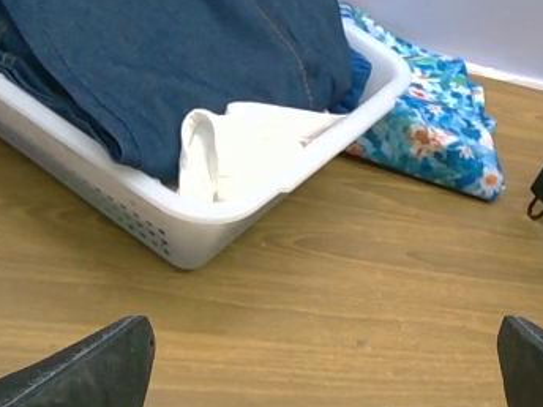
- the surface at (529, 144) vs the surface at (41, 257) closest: the surface at (41, 257)
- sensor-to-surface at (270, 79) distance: 43.1 centimetres
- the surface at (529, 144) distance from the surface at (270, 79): 35.7 centimetres
